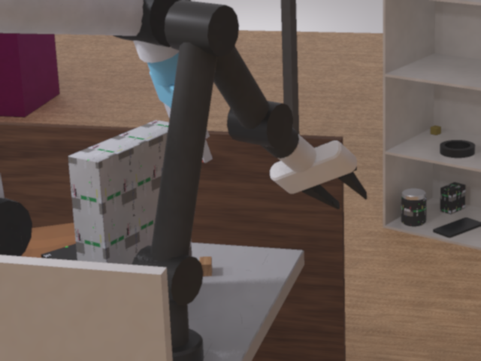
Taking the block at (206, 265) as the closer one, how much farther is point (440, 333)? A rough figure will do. around 1.1 meters
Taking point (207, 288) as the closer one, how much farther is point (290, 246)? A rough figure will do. around 0.5 meters
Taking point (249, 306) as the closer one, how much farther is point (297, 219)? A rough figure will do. around 0.5 meters
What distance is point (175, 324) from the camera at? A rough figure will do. around 1.7 meters
